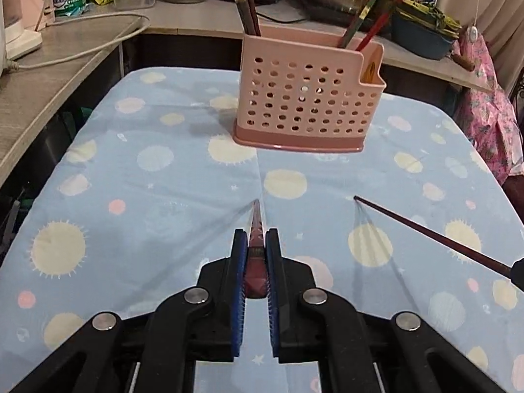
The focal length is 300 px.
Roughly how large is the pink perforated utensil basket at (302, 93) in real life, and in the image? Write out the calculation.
Actual span ≈ 15.8 cm
Opposite edges: (305, 151), (316, 31)
Apparent span = √((316 - 305)² + (151 - 31)²) = 121 px
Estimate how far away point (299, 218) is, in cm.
30.7
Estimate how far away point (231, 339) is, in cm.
6.4
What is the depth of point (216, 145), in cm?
38.1
